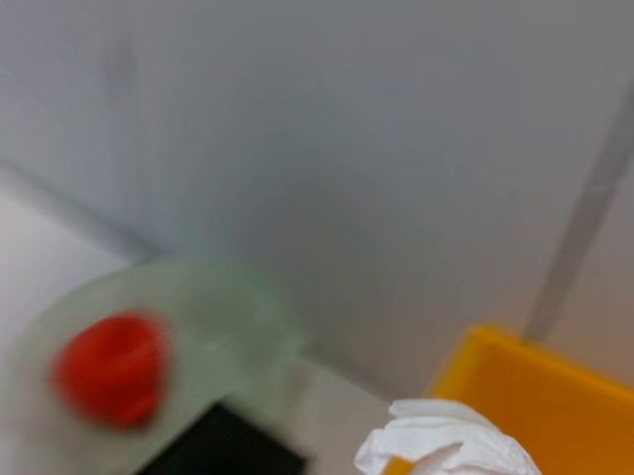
Weighing the pen holder seen at (x=223, y=445) against the blurred orange seen at (x=111, y=367) for camera distance, the nearer is the pen holder.
For the blurred orange seen at (x=111, y=367), the width is 8 centimetres.
